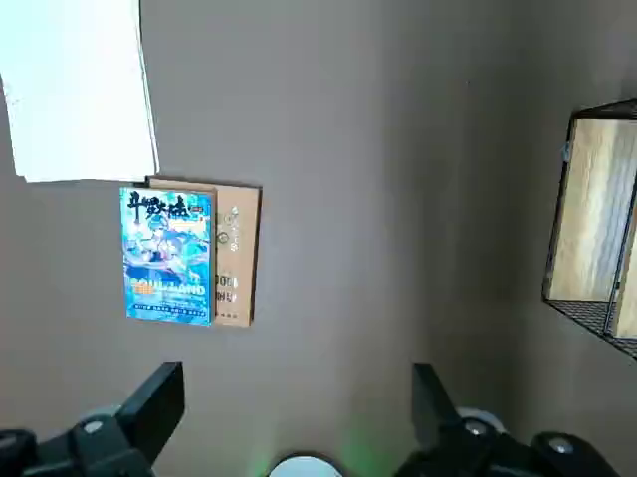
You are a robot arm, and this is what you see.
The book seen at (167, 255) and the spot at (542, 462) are twenty-three inches apart.
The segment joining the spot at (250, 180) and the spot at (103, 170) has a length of nine inches.
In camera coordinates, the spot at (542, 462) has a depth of three inches.
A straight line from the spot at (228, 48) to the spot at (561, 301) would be twenty-six inches long.
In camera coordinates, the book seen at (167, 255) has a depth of twenty-four inches.
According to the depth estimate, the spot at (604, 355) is twenty-six inches from the camera.
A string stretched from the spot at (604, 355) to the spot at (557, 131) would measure fifteen inches.
